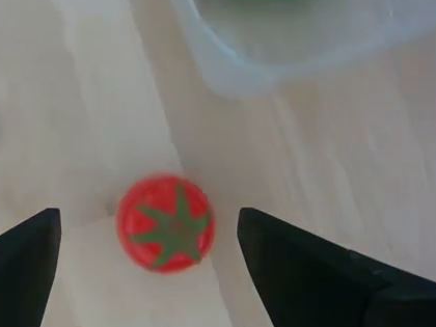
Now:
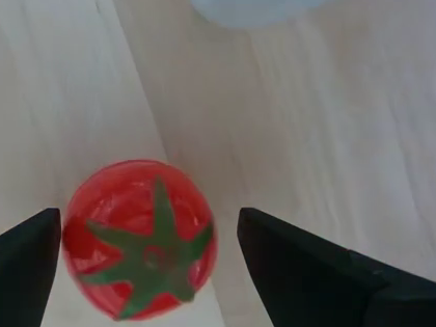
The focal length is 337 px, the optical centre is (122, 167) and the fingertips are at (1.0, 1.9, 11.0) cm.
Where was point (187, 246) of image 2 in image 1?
[195, 223]
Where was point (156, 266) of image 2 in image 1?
[176, 235]
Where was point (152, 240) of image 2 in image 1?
[173, 215]
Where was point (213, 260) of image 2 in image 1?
[212, 237]
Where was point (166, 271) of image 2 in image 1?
[183, 238]
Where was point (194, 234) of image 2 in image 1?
[200, 216]
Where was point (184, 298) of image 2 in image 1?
[194, 258]
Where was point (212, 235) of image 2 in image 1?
[211, 219]
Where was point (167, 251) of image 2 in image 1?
[183, 226]
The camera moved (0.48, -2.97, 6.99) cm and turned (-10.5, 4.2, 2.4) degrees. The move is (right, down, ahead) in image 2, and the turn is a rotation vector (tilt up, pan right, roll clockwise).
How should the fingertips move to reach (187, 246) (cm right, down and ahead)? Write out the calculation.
In image 1: (195, 223)
Lens distortion: small
Without the rotation = (195, 223) rotated by (10.5, -4.2, -2.4) degrees = (170, 158)
Parallax in y = 158 - 246 = -88 px
Pixels from centre = 158 - 167 = -9 px
Depth = (focal length * move down - pixels from centre * move ahead) / parallax = (337 * (-2.97) - (-9) * 6.99) / (-88) = (-1000.89 - (-62.91)) / (-88) = -937.98 / (-88) = 10.7 cm
Right of the camera = (x - centre x) * depth / focal length = (187 - 122) * 10.7 / 337 = 2.1 cm
Down from the camera = (y - centre y) * depth / focal length = (246 - 167) * 10.7 / 337 = 2.5 cm
From the fingertips = (right, down, depth) - fingertips = (2.1, 2.5, 10.7) - (1.0, 1.9, 11.0) = (1.1, 0.6, -0.3) cm
Between the fingers? yes
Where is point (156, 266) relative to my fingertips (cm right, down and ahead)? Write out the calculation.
In image 1: (176, 235)
Lens distortion: small
Without the rotation = (176, 235) rotated by (10.5, -4.2, -2.4) degrees = (152, 170)
Parallax in y = 170 - 266 = -96 px
Pixels from centre = 170 - 167 = 3 px
Depth = (focal length * move down - pixels from centre * move ahead) / parallax = (337 * (-2.97) - 3 * 6.99) / (-96) = (-1000.89 - 20.97) / (-96) = -1021.86 / (-96) = 10.6 cm
Right of the camera = (x - centre x) * depth / focal length = (156 - 122) * 10.6 / 337 = 1.1 cm
Down from the camera = (y - centre y) * depth / focal length = (266 - 167) * 10.6 / 337 = 3.1 cm
From the fingertips = (right, down, depth) - fingertips = (1.1, 3.1, 10.6) - (1.0, 1.9, 11.0) = (0.1, 1.2, -0.4) cm
Between the fingers? maybe
